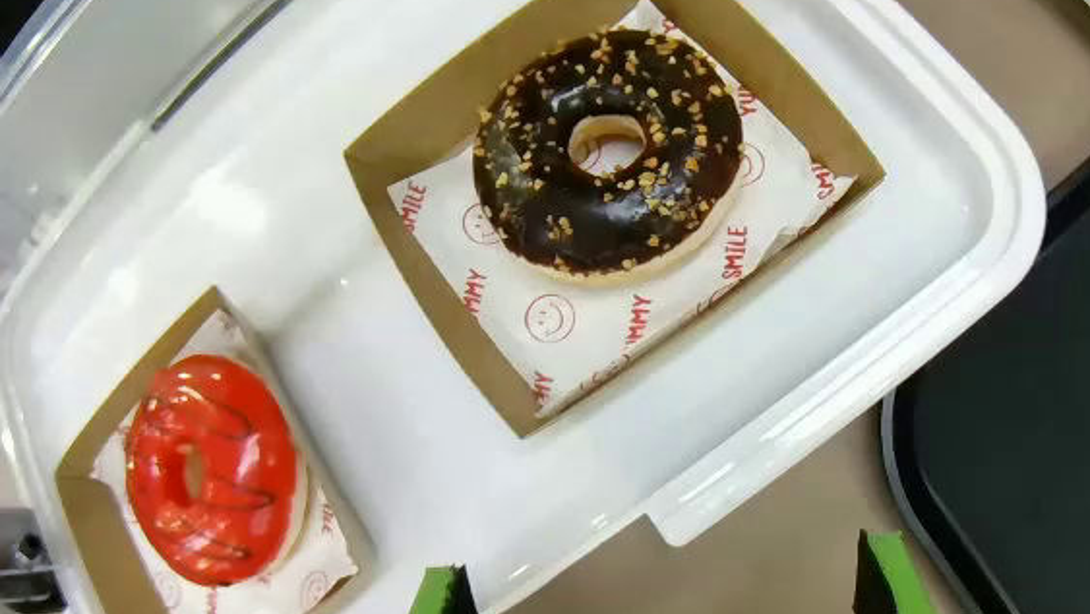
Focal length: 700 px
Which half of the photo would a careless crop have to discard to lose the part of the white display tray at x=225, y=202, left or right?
left
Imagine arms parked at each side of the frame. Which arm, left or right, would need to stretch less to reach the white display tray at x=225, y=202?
left
